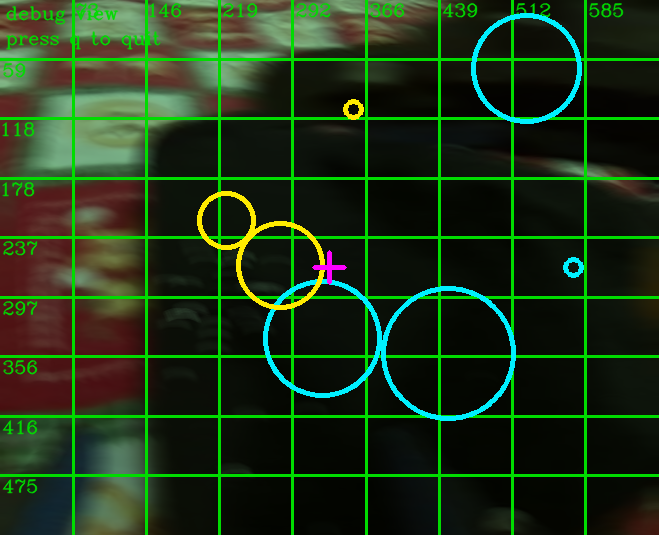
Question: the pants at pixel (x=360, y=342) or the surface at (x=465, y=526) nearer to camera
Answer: the surface at (x=465, y=526)

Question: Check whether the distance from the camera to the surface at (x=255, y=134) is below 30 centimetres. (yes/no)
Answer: yes

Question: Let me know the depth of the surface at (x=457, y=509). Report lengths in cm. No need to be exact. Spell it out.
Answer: eight centimetres

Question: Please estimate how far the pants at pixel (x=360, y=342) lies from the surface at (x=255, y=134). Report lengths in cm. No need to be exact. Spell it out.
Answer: eight centimetres

